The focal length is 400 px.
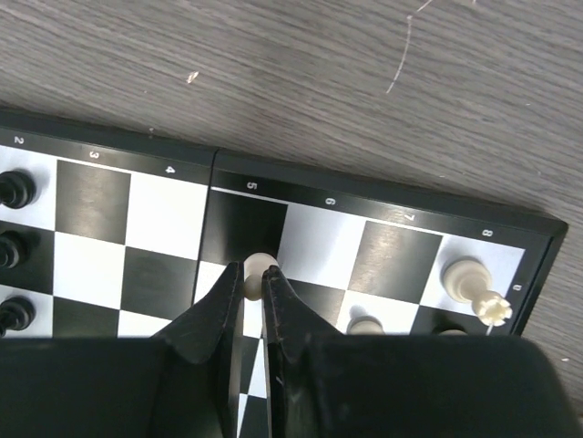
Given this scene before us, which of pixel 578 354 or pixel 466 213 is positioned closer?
pixel 466 213

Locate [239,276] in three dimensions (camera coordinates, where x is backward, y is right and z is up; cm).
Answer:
(-12.5, -1.7, -1.8)

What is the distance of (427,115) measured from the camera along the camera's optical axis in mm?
165

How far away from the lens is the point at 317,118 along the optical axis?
0.541ft

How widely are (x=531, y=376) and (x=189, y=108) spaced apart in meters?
0.156

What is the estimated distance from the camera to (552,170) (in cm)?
17.1

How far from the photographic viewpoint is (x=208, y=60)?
15.8 cm

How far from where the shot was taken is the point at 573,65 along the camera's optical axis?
160 millimetres

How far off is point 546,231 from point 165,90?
0.534ft

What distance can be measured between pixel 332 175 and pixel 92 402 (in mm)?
139

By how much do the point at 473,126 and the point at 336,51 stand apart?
63 mm

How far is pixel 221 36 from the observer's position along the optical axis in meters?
0.156

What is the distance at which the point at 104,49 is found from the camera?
156 mm

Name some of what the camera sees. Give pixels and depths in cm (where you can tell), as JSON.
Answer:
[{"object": "white rook", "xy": [467, 276], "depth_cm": 15.8}, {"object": "cream-white pawn", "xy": [259, 266]}]

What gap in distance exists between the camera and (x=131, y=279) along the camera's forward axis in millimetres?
167

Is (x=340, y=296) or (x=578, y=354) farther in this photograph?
(x=578, y=354)

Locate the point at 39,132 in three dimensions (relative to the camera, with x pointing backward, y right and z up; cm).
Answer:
(-15.0, -10.1, 3.5)
